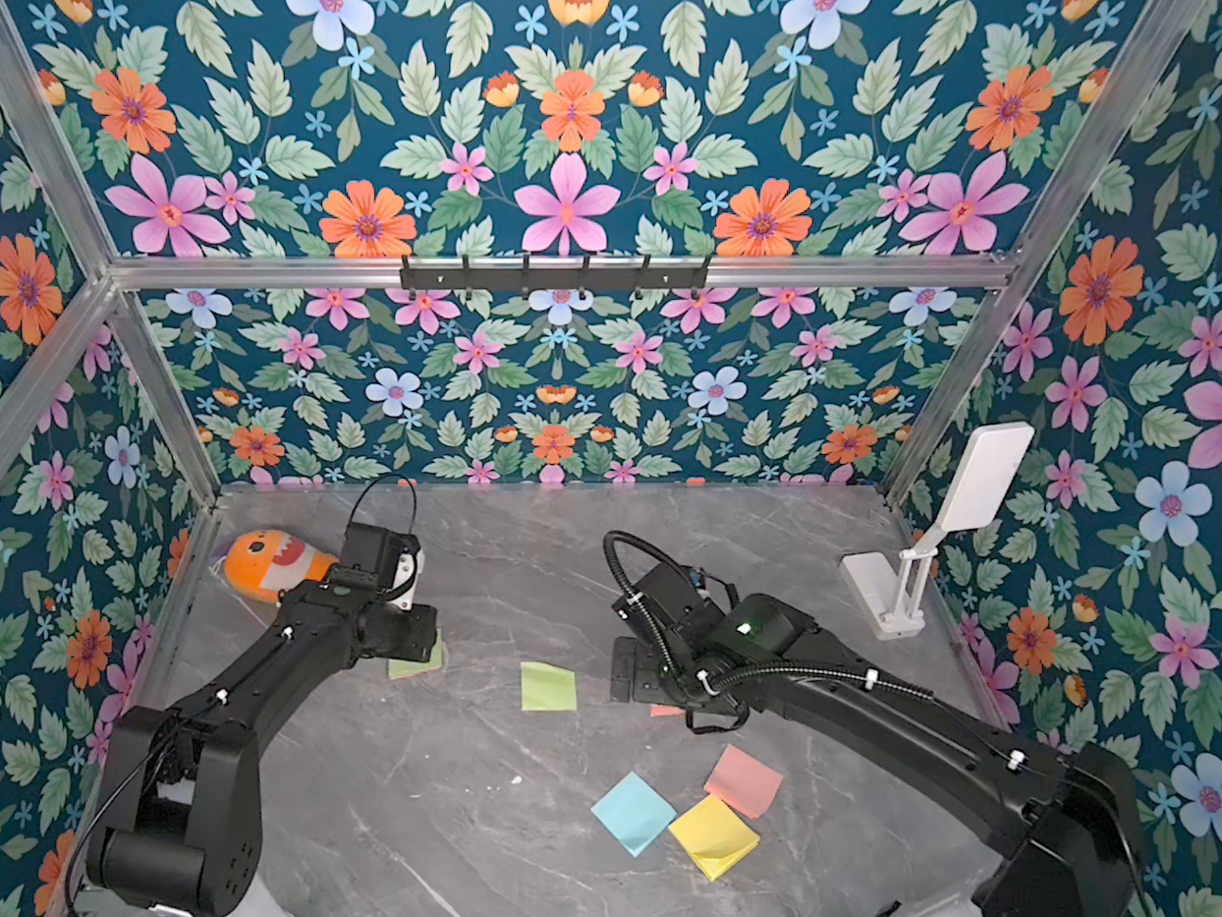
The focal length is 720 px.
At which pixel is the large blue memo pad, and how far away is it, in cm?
(635, 812), 88.2 cm
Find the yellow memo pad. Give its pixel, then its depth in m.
(713, 836), 0.858 m
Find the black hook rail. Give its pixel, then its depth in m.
(418, 273), 0.935 m
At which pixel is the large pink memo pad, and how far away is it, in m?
(743, 782), 0.901 m
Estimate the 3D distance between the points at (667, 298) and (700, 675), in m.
0.636
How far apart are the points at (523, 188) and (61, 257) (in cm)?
57.7
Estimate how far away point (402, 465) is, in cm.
123.2
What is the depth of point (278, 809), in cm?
89.3
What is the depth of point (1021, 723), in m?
0.984
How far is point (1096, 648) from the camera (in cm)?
86.0
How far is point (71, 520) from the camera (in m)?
0.916
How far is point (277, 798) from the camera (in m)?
0.897
